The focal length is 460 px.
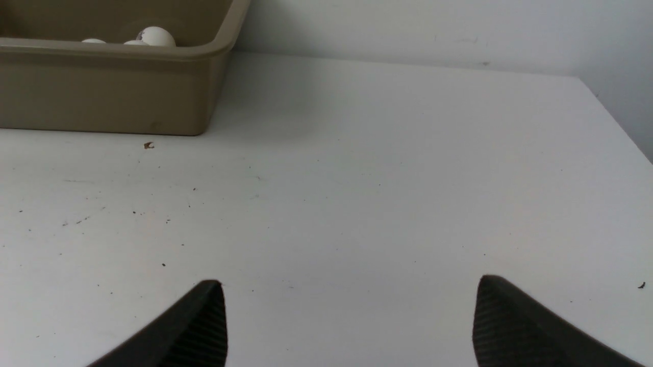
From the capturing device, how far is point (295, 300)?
0.287 meters

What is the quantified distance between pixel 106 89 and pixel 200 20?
7.44 inches

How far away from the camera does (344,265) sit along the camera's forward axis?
0.312 metres

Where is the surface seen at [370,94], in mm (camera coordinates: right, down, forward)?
(37, -106, 502)

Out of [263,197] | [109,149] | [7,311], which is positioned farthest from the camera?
[109,149]

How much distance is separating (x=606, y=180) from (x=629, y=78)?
24.7 centimetres

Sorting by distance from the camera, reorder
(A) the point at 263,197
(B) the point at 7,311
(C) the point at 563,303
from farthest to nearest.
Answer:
(A) the point at 263,197 → (C) the point at 563,303 → (B) the point at 7,311

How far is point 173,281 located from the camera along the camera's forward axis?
29.0 cm

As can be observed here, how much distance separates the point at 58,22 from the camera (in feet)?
1.687

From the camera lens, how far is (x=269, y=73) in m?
0.518

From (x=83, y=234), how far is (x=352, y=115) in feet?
0.859

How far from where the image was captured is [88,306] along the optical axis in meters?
0.270

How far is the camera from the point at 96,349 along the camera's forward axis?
251 millimetres

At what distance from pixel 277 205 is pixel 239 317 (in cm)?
10.2

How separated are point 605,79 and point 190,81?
0.507 m

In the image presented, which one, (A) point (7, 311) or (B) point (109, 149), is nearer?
(A) point (7, 311)

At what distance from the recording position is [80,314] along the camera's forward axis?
0.874ft

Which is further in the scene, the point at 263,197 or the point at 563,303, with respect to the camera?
the point at 263,197

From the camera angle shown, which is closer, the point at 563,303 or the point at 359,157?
the point at 563,303

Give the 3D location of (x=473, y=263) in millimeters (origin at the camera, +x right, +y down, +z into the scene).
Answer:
(95, 50, 324)

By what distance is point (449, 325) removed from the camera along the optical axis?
283 mm

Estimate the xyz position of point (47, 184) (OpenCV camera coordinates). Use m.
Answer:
(-0.215, -0.005, 0.346)

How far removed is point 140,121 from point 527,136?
0.362 m
